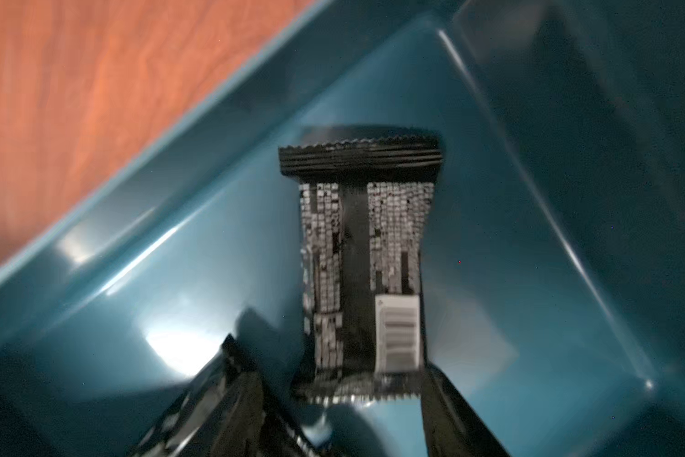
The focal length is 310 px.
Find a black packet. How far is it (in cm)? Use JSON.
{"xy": [365, 180], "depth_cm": 10.6}
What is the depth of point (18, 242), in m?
0.102
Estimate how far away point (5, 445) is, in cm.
9.9
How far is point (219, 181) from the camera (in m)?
0.107
